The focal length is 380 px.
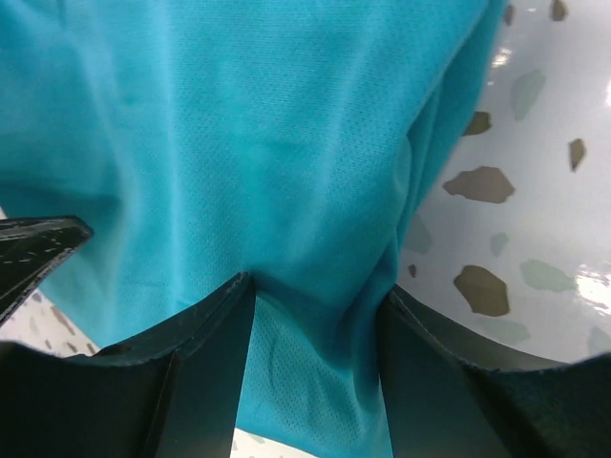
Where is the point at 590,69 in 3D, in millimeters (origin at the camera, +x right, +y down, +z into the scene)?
(74, -44, 99)

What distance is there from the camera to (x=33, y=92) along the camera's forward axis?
17.7 cm

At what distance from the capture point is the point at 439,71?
93 millimetres

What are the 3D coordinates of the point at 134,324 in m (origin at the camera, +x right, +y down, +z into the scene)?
(-0.085, 0.043, 0.177)

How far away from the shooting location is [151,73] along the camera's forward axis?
0.144 meters

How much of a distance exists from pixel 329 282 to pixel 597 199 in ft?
0.269

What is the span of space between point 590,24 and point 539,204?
0.049 meters

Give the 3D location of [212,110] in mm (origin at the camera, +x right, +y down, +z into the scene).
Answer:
(-33, -41, 124)

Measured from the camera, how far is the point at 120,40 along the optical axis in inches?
5.87

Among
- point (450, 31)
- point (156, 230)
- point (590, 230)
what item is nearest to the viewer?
point (450, 31)

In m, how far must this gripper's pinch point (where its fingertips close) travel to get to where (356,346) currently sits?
0.034

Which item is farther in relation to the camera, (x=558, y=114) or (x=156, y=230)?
(x=156, y=230)

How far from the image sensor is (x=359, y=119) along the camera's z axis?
0.330 feet

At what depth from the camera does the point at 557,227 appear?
4.52 inches

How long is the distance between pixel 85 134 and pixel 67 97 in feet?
0.062

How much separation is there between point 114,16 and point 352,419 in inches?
7.15

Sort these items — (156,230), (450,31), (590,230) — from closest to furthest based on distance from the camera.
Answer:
(450,31) → (590,230) → (156,230)

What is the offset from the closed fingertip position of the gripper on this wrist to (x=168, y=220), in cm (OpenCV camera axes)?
(-5.8, -2.4, 0.5)

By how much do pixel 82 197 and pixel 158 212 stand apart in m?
0.055

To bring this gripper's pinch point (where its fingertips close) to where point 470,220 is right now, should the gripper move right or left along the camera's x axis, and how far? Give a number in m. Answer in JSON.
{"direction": "right", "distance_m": 0.054}

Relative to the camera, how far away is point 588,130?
0.339ft

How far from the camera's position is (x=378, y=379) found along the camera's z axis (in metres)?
0.134

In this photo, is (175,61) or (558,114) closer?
(558,114)

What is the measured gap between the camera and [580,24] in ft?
0.319

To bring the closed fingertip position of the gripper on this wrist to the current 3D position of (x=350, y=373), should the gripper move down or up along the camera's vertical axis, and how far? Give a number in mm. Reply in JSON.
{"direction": "down", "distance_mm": 30}

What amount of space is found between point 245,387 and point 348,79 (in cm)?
12.1

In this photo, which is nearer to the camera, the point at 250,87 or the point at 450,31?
the point at 450,31
